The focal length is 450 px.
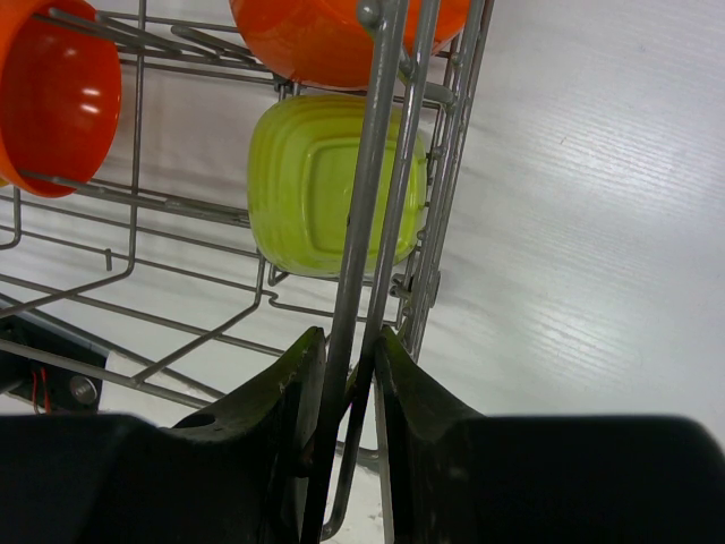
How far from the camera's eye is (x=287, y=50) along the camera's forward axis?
7.41 inches

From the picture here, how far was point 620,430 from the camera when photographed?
33 mm

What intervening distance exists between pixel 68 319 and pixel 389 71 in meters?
0.437

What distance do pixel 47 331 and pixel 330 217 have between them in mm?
361

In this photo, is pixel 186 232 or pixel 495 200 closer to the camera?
pixel 495 200

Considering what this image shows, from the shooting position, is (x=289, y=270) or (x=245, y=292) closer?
(x=289, y=270)

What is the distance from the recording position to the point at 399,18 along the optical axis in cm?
9.2

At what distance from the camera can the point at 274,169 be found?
0.207 m

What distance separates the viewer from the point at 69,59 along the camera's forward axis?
0.269m

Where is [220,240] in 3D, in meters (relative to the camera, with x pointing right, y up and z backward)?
(-0.113, 0.027, -0.351)

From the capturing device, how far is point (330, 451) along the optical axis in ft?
0.370

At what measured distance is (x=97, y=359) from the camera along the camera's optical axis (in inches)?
16.32

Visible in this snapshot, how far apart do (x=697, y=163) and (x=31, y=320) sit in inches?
21.59

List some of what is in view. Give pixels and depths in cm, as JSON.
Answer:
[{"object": "dish rack", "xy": [368, 171], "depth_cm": 10.0}]

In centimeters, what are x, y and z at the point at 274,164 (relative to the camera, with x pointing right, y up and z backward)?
(-4.2, 5.1, -20.6)

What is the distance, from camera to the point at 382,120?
0.322ft

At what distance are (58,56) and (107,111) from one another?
0.125ft

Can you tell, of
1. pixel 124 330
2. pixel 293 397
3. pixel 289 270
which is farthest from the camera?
pixel 124 330
